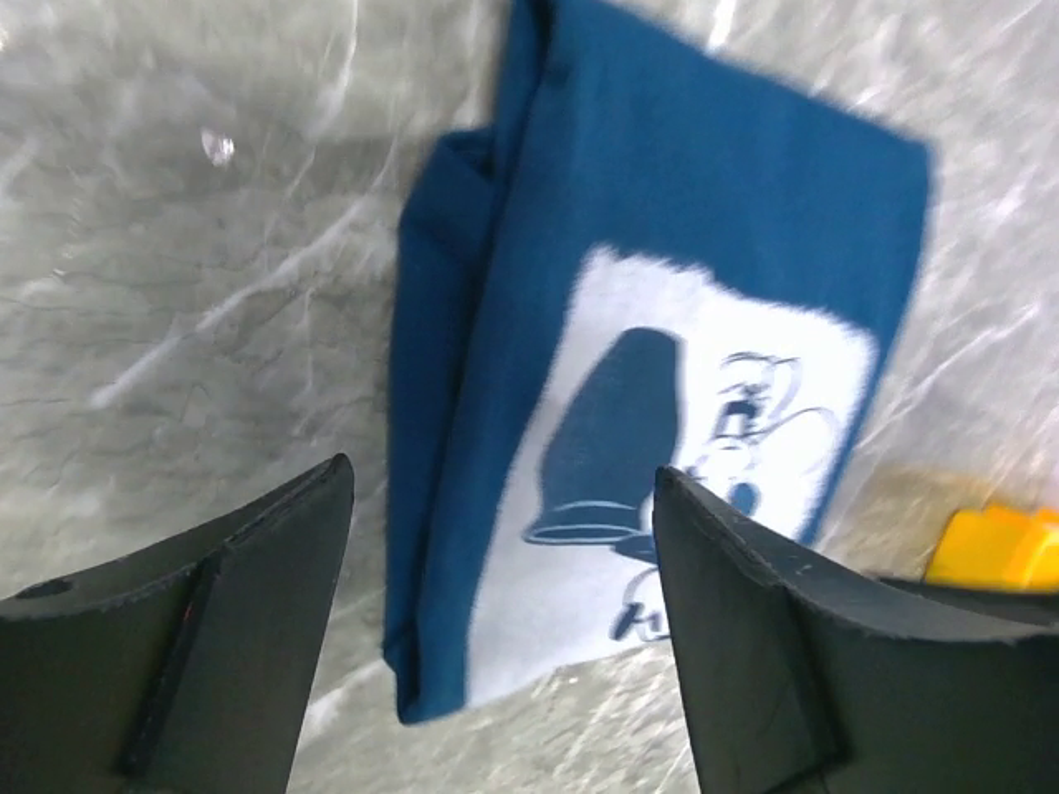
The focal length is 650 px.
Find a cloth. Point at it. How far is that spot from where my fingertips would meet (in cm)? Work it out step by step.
Where the fingertips would meet: at (501, 478), depth ≈ 14.9 cm
Cloth: at (659, 265), depth ≈ 19.4 cm
Ahead = object depth - fingertip depth = 19.4 - 14.9 = 4.5 cm
Right of the fingertips ≈ 4.5 cm
Down from the fingertips ≈ -5.8 cm
Straight-line distance = sqrt(ahead^2 + right^2 + down^2) = sqrt(4.5^2 + 4.5^2 + (-5.8)^2) = 8.6 cm
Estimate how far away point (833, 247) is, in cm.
24.8
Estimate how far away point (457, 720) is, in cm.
26.1
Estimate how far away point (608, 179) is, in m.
0.17
